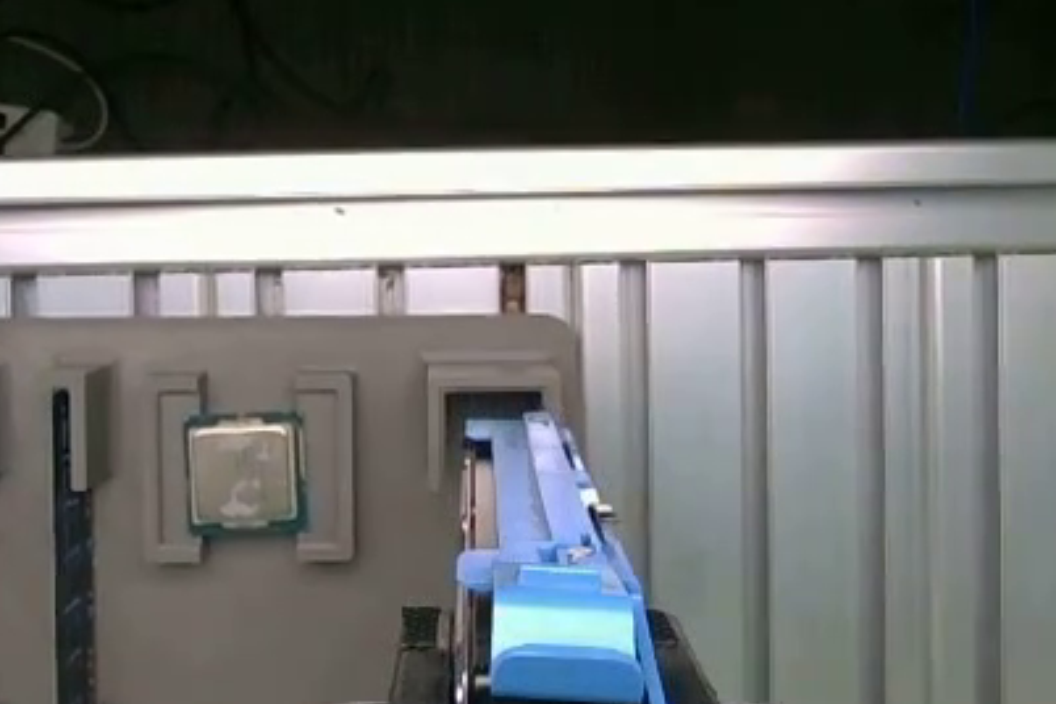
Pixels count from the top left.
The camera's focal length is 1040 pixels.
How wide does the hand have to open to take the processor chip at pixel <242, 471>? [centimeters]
3.5 cm

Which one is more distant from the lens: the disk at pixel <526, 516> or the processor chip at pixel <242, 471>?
the processor chip

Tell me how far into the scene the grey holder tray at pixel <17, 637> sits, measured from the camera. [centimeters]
32.7 cm

